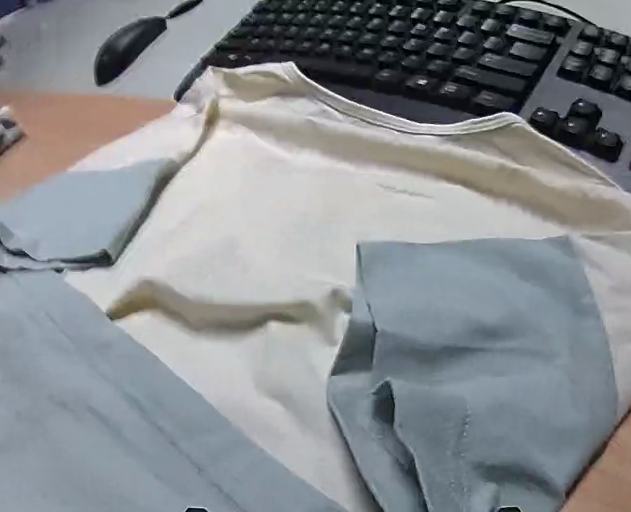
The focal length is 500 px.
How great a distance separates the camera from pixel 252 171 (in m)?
0.28

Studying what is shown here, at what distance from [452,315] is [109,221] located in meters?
0.19

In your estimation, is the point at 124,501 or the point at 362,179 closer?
the point at 124,501

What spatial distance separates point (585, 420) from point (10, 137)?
1.803 feet

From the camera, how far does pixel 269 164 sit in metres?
0.28

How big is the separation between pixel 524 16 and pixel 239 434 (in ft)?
1.10

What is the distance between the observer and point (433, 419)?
13.6cm

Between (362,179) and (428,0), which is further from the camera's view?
(428,0)

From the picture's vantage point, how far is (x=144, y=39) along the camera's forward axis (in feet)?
1.79

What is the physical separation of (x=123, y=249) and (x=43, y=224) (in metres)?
0.08

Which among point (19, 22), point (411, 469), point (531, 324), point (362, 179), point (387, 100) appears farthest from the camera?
point (19, 22)

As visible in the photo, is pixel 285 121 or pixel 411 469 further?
pixel 285 121

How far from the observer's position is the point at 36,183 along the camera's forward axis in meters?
0.36

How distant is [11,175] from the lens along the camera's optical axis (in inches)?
15.35

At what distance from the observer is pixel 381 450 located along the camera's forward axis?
5.35 inches

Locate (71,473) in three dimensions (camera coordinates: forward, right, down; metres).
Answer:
(0.143, -0.085, 0.068)

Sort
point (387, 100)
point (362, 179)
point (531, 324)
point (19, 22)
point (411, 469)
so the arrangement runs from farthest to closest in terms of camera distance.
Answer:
point (19, 22)
point (387, 100)
point (362, 179)
point (531, 324)
point (411, 469)

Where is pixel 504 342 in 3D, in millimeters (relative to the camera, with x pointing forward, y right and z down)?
(155, 62, 27)

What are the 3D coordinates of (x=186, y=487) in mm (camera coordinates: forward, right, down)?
(135, -40, 67)

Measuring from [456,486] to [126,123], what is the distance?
40.0 centimetres

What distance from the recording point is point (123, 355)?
7.25 inches

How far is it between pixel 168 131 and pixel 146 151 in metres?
0.02

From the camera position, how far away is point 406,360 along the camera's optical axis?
155 millimetres
